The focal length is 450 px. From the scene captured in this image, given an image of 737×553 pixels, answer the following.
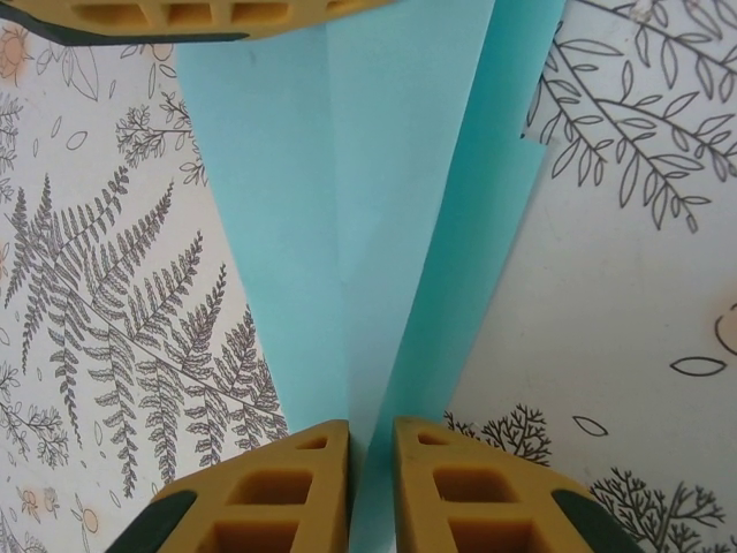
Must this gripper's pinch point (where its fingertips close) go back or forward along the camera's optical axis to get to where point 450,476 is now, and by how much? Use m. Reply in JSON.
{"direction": "back", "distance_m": 0.021}

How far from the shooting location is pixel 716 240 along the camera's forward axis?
69 mm

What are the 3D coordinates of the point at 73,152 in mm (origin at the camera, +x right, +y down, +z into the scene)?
(-100, -42, 152)

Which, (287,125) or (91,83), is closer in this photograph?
(287,125)

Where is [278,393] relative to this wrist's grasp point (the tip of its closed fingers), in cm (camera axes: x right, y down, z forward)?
(-2.3, -0.5, 1.9)

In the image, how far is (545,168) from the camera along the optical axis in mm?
81

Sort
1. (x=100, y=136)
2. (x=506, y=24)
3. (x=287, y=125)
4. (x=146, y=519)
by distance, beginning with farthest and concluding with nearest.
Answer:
(x=100, y=136) → (x=287, y=125) → (x=506, y=24) → (x=146, y=519)

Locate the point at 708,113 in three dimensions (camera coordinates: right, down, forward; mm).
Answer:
(52, -25, 69)

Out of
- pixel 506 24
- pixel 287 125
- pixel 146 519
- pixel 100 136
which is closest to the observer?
pixel 146 519

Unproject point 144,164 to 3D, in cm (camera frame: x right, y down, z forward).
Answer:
(-6.7, -3.3, 13.4)

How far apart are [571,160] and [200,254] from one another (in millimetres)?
94

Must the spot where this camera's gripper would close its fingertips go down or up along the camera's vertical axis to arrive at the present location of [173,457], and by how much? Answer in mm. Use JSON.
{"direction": "down", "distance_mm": 20}

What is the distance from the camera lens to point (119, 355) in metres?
0.14

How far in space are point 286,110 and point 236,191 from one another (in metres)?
0.03

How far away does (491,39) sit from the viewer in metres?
0.08

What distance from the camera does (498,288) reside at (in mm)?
86

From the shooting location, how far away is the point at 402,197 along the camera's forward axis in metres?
0.09

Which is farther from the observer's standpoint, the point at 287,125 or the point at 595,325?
the point at 287,125

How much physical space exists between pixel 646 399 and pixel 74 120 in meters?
0.18

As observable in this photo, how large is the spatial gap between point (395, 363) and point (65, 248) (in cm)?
13.3

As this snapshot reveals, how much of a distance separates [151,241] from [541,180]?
0.11m

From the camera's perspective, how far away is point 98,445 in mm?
154

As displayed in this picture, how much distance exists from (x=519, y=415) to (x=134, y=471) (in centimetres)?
12.6

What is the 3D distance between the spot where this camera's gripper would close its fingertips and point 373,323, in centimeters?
2.4

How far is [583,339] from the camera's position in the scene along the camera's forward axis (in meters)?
0.08

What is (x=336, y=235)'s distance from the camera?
0.10 metres

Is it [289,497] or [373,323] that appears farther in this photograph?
[373,323]
